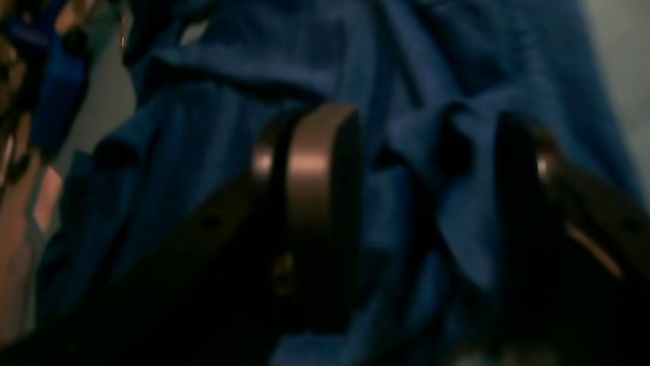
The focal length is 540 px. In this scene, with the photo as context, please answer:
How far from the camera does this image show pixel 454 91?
0.20m

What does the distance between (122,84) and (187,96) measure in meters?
0.19

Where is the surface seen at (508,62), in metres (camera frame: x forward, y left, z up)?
(0.179, -0.064, 0.042)

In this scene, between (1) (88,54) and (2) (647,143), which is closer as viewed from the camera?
(2) (647,143)

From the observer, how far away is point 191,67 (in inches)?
15.43

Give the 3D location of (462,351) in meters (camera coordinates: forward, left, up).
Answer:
(0.182, -0.048, -0.058)

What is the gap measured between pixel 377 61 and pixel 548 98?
0.09m

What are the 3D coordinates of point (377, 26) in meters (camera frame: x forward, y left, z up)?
(0.240, -0.024, 0.071)

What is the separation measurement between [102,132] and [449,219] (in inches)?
19.30

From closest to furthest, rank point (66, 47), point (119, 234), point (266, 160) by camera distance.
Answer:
point (266, 160), point (119, 234), point (66, 47)

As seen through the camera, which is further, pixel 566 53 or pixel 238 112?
pixel 238 112

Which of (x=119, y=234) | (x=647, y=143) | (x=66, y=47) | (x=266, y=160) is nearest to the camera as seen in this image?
(x=266, y=160)

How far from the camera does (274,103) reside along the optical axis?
0.31m

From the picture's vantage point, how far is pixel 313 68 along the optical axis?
28.4 centimetres

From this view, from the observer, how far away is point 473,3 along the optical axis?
0.611 ft

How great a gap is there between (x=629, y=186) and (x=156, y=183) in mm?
347

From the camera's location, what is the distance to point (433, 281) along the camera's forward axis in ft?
0.58

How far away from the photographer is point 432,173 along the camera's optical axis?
0.585 feet

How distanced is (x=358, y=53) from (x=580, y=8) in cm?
10.4

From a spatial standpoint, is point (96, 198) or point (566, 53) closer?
point (566, 53)

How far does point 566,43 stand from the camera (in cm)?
16.9

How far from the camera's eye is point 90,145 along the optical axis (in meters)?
0.61

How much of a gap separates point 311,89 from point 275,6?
0.249 feet
